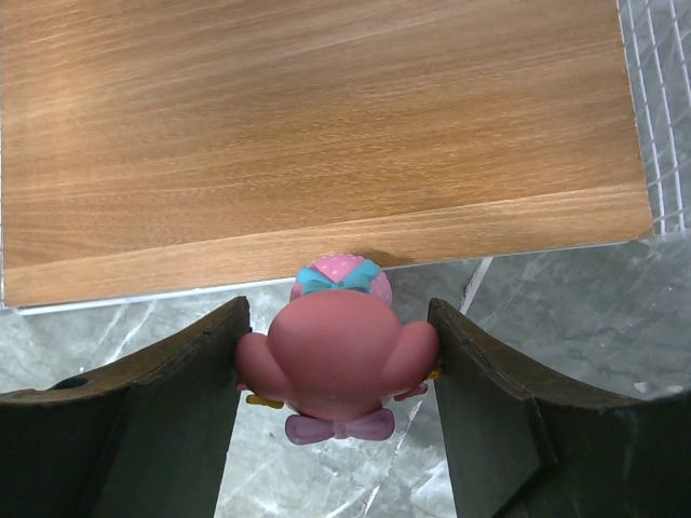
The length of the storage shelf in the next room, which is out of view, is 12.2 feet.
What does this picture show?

It shows a gripper holding a pink toy figure by the edge of a wooden board, above a grey marble-patterned surface.

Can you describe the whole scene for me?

Two dark gripper fingers are holding a small pink toy figure with blue and purple bows. Behind it is a flat wooden surface with a light edge, and white wire mesh shows at the upper right. Underneath is a grey, marble-patterned surface with pale veins.

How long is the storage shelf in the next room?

12.2 feet

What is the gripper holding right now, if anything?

A small pink toy figure

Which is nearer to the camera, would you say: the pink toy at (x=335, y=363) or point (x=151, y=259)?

The pink toy at (x=335, y=363), by the look of it.

